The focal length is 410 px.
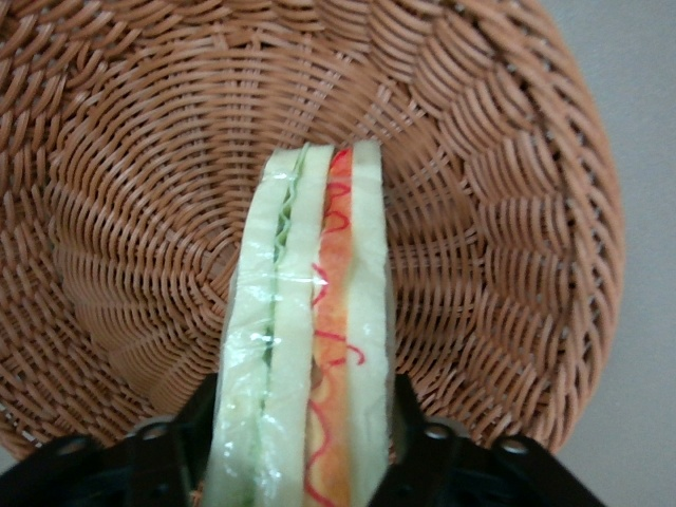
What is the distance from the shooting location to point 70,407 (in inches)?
8.57

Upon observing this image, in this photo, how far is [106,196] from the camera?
19.9 cm

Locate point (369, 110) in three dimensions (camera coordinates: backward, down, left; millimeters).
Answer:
(-169, -61, -12)

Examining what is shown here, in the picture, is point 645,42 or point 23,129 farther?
point 23,129

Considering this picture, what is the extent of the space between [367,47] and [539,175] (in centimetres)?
8.0

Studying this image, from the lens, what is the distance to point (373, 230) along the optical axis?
5.66 inches

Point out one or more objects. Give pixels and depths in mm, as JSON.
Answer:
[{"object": "basket", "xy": [506, 211], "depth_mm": 160}, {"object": "sandwich", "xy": [307, 350], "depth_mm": 123}]

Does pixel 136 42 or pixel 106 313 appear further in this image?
pixel 106 313

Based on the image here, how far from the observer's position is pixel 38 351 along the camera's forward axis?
215 millimetres

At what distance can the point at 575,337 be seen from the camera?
14.4 cm

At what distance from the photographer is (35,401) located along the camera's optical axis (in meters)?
0.211

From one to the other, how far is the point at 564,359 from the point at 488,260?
0.165ft

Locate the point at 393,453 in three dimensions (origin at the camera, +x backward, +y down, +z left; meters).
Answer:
(-0.135, 0.064, -0.017)

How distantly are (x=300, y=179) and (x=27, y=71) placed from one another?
0.397ft

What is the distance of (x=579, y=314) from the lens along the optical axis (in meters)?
0.141

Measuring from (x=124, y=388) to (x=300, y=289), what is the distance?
0.531 ft

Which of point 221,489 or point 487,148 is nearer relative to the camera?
point 221,489

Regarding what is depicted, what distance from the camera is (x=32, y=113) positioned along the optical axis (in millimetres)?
179
